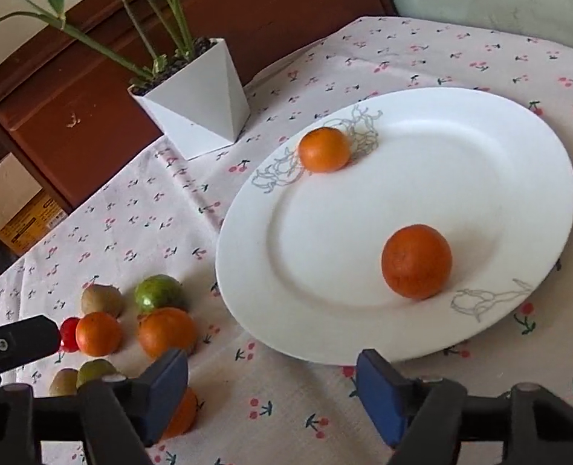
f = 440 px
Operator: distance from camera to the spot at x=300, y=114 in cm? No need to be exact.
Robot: 38
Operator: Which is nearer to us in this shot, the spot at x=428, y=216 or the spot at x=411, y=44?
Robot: spot at x=428, y=216
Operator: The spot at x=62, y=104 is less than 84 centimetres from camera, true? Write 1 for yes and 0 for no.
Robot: 1
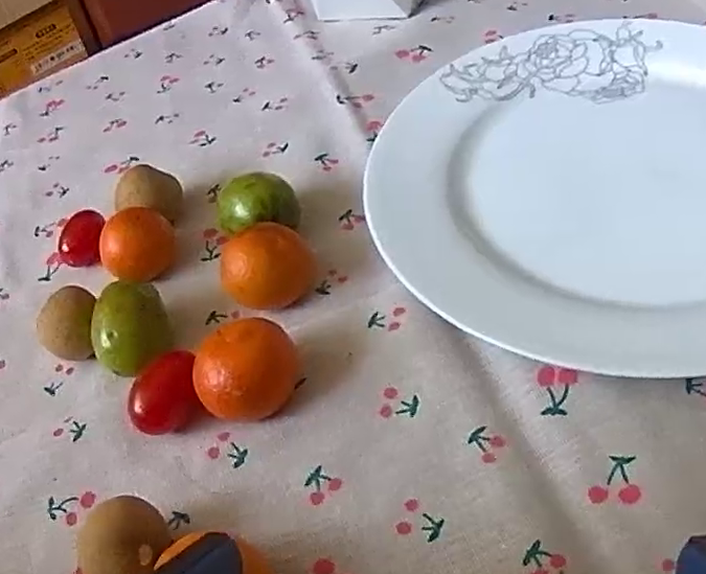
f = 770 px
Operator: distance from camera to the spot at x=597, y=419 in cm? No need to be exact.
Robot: 21
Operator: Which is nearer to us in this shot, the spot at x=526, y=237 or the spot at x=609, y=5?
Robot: spot at x=526, y=237
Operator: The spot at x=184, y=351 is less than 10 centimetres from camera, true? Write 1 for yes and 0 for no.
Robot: 0
